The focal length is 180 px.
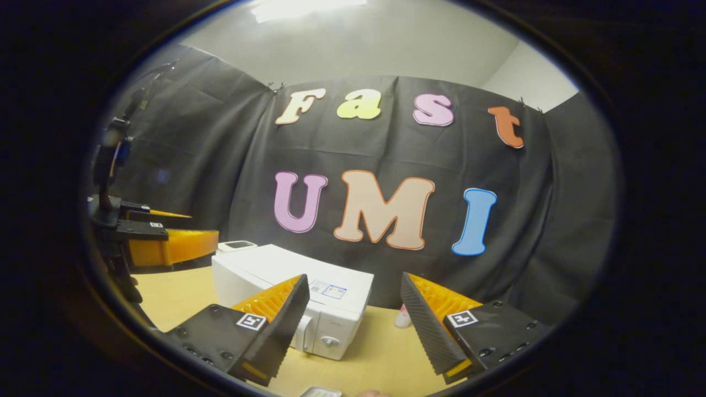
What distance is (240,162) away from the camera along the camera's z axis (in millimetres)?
839

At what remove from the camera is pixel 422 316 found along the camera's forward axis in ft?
0.280

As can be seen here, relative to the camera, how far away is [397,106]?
0.663 metres

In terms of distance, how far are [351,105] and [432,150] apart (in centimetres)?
44.7

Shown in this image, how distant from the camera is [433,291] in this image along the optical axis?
0.107 m

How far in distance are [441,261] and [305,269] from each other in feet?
1.631

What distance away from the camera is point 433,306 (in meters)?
0.087

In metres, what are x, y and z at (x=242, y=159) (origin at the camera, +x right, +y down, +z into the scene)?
(-0.659, -0.287, 0.844)

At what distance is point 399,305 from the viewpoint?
0.611 metres

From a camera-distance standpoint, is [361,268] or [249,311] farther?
[361,268]

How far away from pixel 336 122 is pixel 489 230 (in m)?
0.852

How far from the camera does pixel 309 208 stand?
727 mm

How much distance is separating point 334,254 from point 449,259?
1.534 feet

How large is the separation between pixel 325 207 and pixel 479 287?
0.789m

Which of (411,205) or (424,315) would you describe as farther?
(411,205)

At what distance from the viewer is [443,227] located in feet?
1.939

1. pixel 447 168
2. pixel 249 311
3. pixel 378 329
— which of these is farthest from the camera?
pixel 447 168

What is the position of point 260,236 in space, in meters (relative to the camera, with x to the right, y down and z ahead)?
(-0.485, 0.195, 0.789)

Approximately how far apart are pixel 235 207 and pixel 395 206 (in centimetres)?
86.5

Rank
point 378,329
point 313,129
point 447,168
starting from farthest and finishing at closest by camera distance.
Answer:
1. point 313,129
2. point 447,168
3. point 378,329

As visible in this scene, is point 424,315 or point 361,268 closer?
point 424,315

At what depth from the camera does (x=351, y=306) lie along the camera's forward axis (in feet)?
1.044

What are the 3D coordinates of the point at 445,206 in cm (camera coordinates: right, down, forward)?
(34.0, 1.6, 59.3)
